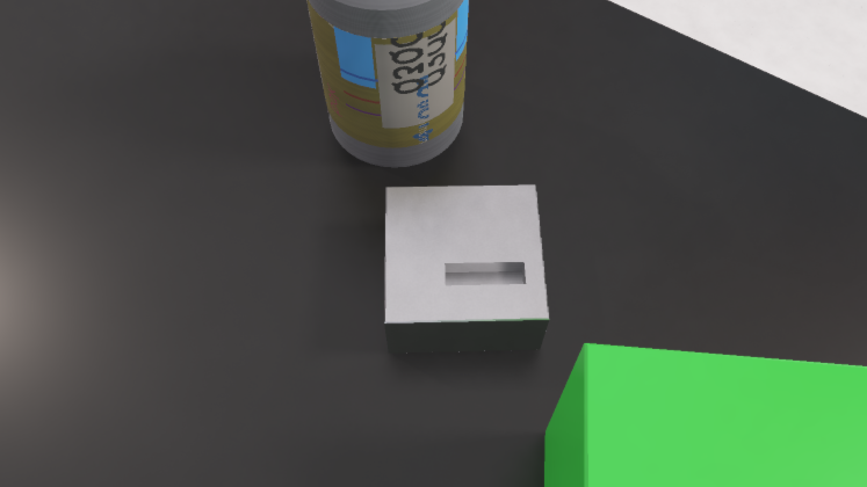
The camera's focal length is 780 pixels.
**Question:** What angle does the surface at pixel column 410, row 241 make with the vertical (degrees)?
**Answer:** 90

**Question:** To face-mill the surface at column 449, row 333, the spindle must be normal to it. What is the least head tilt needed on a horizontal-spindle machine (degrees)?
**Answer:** 0

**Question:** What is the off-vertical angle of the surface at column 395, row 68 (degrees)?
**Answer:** 0

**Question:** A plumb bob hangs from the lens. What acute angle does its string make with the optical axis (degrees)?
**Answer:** 29

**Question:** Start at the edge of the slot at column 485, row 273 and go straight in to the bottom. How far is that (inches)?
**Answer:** 0.3

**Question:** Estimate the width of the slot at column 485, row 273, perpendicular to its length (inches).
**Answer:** 0.4

